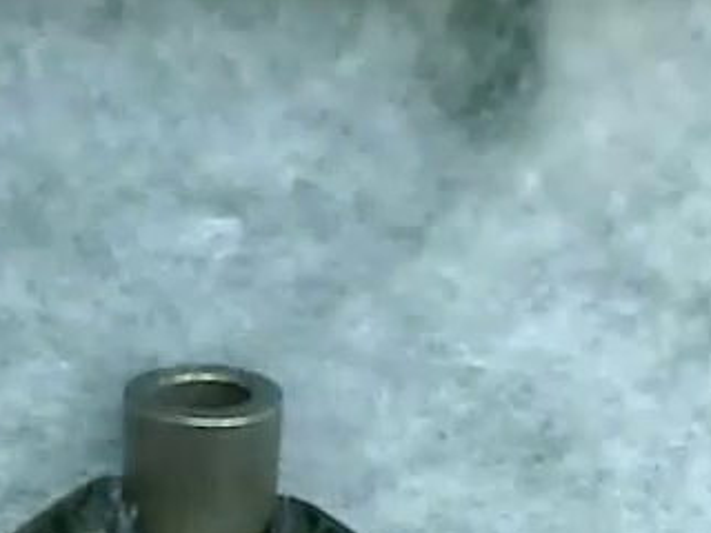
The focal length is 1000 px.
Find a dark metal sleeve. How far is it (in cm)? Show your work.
Position in the image: (201, 423)
Edge pixels: (138, 527), (267, 527)
Apparent size = 267 - 138 = 129 px
True size: about 1.4 cm
Distance = focal length * true size / apparent size = 1000 * 1.4 / 129 = 10.9 cm
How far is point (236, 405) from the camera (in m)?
0.116
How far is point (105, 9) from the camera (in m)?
0.107
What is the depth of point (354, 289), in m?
0.116
